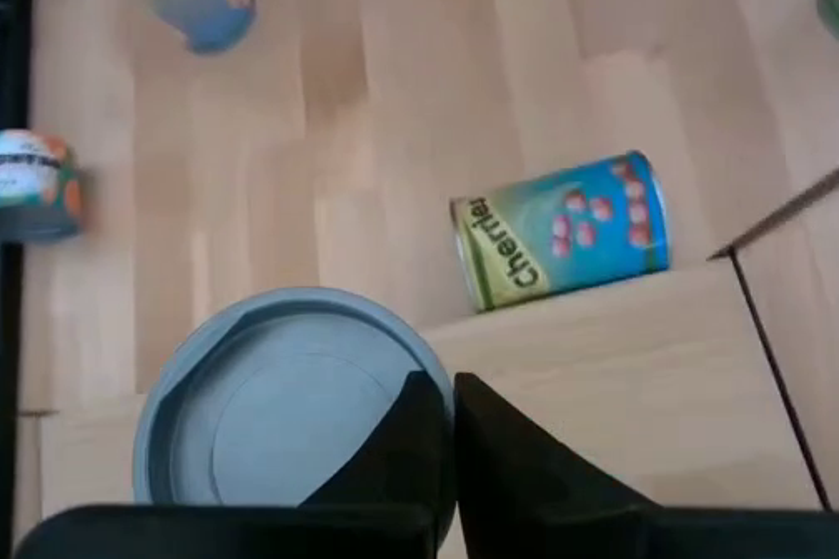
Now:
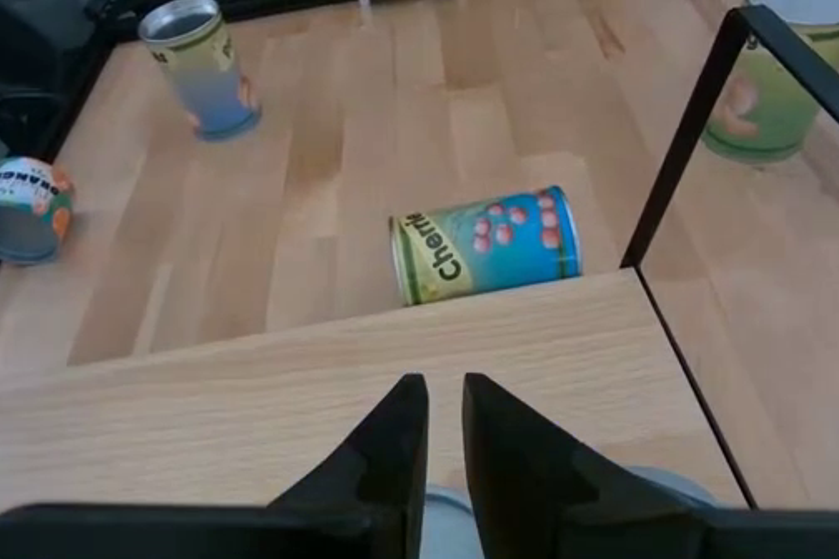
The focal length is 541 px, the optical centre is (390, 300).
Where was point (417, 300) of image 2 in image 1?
[489, 305]
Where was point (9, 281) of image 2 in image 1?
[41, 264]
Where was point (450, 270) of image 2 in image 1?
[526, 278]
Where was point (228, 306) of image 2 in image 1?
[279, 284]
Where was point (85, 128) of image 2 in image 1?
[50, 42]
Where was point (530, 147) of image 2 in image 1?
[597, 42]
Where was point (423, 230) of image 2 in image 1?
[493, 234]
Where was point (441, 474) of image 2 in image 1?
hidden
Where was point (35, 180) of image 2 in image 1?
[31, 158]
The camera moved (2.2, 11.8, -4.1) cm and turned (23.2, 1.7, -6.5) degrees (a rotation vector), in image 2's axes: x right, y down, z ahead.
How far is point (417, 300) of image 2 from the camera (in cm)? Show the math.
Match in image 1: (489, 305)
Lens distortion: small
Corrected for the turn = (489, 305) rotated by (-23.2, -1.7, 6.5) degrees = (466, 549)
Parallax in y = 549 − 300 = 249 px
Pixels from centre = 549 − 300 = 249 px
Depth = (focal length × move down − pixels from centre × move ahead) / parallax = (541 × 11.8 − 249 × (-4.1)) / 249 = (6383.8 − (-1020.9)) / 249 = 7404.7 / 249 = 29.7 cm
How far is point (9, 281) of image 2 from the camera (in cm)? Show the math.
Match in image 1: (41, 264)
Lens distortion: small
Corrected for the turn = (41, 264) rotated by (-23.2, -1.7, 6.5) degrees = (-4, 447)
Parallax in y = 447 − 281 = 166 px
Pixels from centre = 447 − 300 = 147 px
Depth = (focal length × move down − pixels from centre × move ahead) / parallax = (541 × 11.8 − 147 × (-4.1)) / 166 = (6383.8 − (-602.7)) / 166 = 6986.5 / 166 = 42.1 cm
